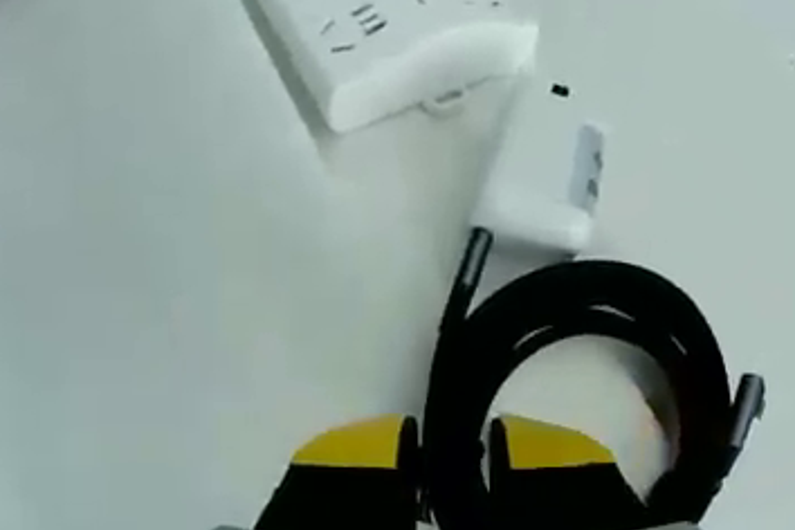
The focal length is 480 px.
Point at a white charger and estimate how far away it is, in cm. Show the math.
Position in the image: (549, 165)
Edge pixels: (497, 151), (599, 185)
Apparent size = √((599 - 497)² + (185 - 151)²) = 108 px
Real size ≈ 3.1 cm
Distance from the camera = focal length × real size / apparent size = 480 × 3.1 / 108 = 13.8 cm
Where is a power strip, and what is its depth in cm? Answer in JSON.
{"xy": [389, 25], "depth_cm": 16.0}
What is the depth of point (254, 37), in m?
0.195
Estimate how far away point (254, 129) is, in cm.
17.0
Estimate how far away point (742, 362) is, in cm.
14.7
